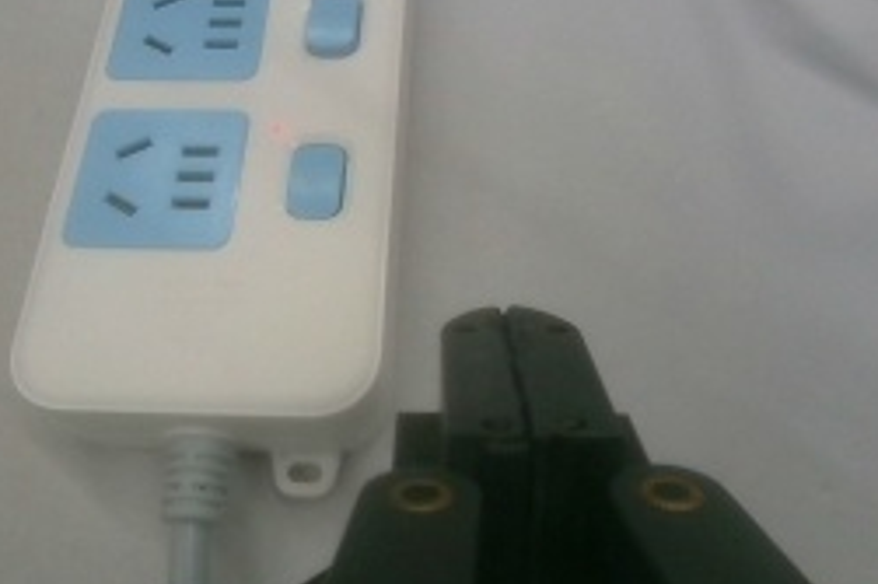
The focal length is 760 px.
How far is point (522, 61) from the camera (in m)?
0.205
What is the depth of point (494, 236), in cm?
18.4
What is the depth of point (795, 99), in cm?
19.9
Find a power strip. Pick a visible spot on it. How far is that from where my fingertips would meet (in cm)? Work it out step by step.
Where the fingertips would meet: at (496, 362), depth ≈ 11.2 cm
Power strip: at (222, 162), depth ≈ 15.8 cm
Ahead = object depth − fingertip depth = 15.8 − 11.2 = 4.6 cm
Right of the fingertips ≈ -5.3 cm
Down from the fingertips ≈ -3.9 cm
Straight-line distance = √(ahead² + right² + down²) = √(4.6² + (-5.3)² + (-3.9)²) = 8.0 cm
